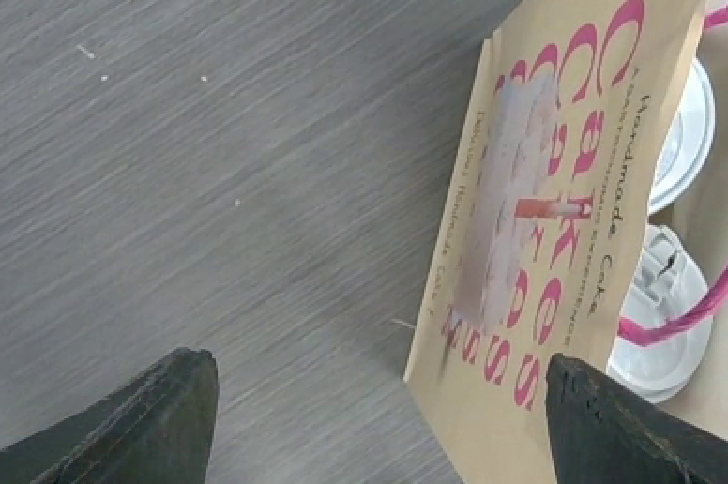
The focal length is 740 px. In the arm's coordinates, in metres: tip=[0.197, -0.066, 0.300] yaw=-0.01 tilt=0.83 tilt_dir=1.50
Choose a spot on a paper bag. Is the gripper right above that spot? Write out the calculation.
Paper bag: at (584, 72)
Going straight down, the gripper lands at: (351, 279)
Offset right in the picture ≈ 0.075 m
Offset up in the picture ≈ 0.082 m
Picture right, in the arm's axes = (cos(yaw), sin(yaw)) = (cos(-0.01), sin(-0.01)) = (1.000, -0.010)
Picture up, in the arm's axes = (-sin(yaw), cos(yaw)) = (0.010, 1.000)
Move = offset right × picture right + offset up × picture up = 0.075 × (1.000, -0.010) + 0.082 × (0.010, 1.000) = (0.076, 0.081) m
Target = tip + move = (0.197, -0.066) + (0.076, 0.081) = (0.273, 0.015) m
Length of the move = √(0.076² + 0.081²) = 0.111 m
Lined up (within 0.02 m)? 0.111 ≥ 0.02, so no
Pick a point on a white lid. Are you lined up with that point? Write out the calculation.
White lid: at (691, 130)
Going straight down, the gripper lands at: (351, 279)
Offset right in the picture ≈ 0.143 m
Offset up in the picture ≈ 0.071 m
Picture right, in the arm's axes = (cos(yaw), sin(yaw)) = (cos(-0.01), sin(-0.01)) = (1.000, -0.010)
Picture up, in the arm's axes = (-sin(yaw), cos(yaw)) = (0.010, 1.000)
Move = offset right × picture right + offset up × picture up = 0.143 × (1.000, -0.010) + 0.071 × (0.010, 1.000) = (0.144, 0.070) m
Target = tip + move = (0.197, -0.066) + (0.144, 0.070) = (0.341, 0.004) m
Length of the move = √(0.144² + 0.070²) = 0.160 m
Lined up (within 0.02 m)? 0.160 ≥ 0.02, so no
